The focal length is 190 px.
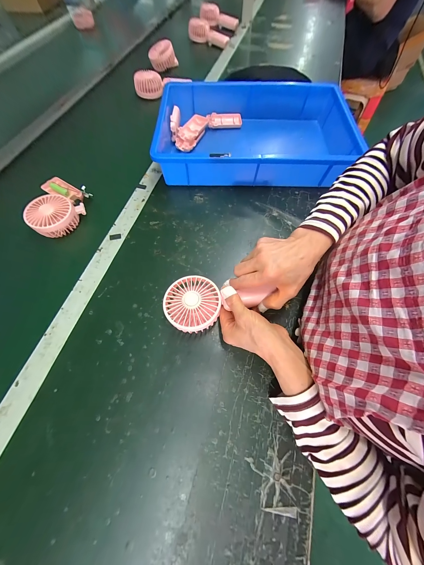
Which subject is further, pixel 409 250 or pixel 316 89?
pixel 316 89

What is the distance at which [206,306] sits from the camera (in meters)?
0.291

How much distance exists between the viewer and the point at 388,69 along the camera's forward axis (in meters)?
1.241

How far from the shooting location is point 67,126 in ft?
2.553

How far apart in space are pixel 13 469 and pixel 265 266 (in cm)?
41.8

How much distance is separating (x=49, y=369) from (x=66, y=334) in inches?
2.07

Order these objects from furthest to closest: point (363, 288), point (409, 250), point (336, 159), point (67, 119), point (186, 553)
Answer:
point (67, 119) > point (336, 159) > point (186, 553) > point (363, 288) > point (409, 250)

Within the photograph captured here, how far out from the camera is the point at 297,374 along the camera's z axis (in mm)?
232

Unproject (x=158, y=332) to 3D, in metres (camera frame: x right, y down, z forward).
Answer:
(-0.089, 0.082, 0.321)

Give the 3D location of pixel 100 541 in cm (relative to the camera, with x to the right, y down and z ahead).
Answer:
(-13.2, 30.6, 22.8)

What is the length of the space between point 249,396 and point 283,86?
73.0cm

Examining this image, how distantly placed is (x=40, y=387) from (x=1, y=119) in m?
1.431

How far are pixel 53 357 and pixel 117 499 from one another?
21.1 cm

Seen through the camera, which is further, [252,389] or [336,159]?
[336,159]

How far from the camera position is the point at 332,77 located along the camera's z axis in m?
0.797

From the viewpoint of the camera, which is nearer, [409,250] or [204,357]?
[409,250]

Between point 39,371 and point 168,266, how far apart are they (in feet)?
0.846

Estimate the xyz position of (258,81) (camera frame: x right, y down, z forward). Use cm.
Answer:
(12.1, -51.9, 49.9)

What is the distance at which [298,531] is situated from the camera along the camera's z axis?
0.756ft

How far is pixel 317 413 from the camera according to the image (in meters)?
0.219

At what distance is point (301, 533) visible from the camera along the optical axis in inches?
9.04

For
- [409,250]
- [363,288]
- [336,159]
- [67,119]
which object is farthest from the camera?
[67,119]

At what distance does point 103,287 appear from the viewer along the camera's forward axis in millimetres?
351
